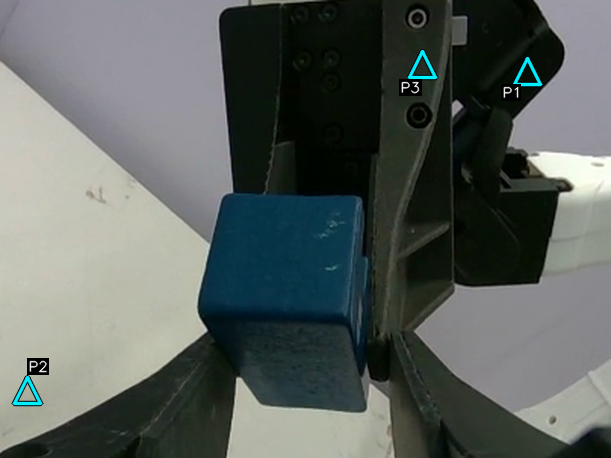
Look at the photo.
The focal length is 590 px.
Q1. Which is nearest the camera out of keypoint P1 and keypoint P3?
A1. Keypoint P3.

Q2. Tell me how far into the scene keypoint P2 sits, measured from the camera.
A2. 432 mm.

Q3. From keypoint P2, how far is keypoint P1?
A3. 395 mm.

